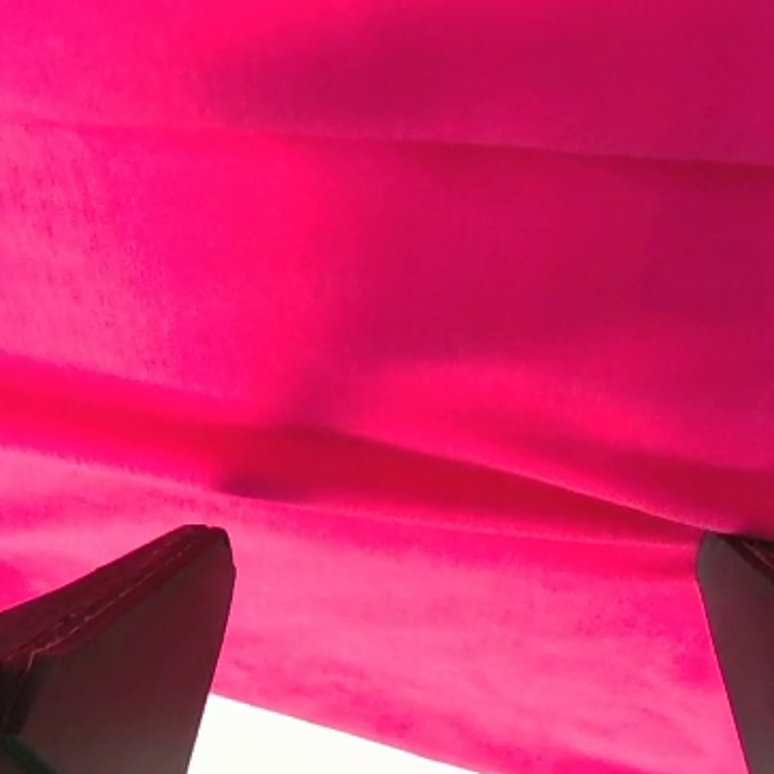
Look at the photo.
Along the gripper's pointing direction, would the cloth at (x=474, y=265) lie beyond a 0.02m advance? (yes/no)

No

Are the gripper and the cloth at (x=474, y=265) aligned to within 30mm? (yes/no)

No

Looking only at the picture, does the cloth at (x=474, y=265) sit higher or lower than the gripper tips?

Higher

